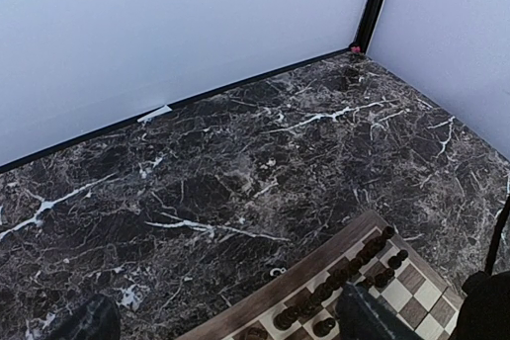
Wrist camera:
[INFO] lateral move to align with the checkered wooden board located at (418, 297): 21.4 cm to the right
